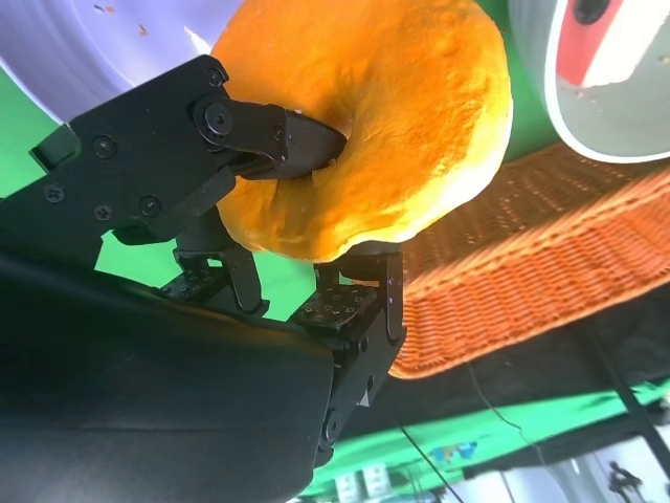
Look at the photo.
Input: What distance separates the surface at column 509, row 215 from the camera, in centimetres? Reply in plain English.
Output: Estimated at 27 cm.
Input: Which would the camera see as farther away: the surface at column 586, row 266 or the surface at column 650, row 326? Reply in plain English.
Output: The surface at column 650, row 326, by depth.
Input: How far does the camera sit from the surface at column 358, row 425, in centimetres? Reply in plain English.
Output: I'd estimate 80 cm.
